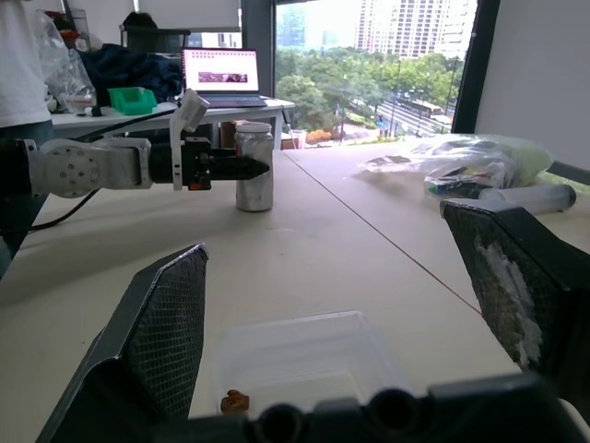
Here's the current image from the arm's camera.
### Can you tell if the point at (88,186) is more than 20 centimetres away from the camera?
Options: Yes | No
Yes

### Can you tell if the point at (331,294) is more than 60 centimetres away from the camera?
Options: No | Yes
No

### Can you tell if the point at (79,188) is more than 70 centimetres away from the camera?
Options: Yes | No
No

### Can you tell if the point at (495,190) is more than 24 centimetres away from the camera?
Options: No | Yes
Yes

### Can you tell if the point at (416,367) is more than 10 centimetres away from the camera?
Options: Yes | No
Yes

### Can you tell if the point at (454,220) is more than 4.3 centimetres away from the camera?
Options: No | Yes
Yes

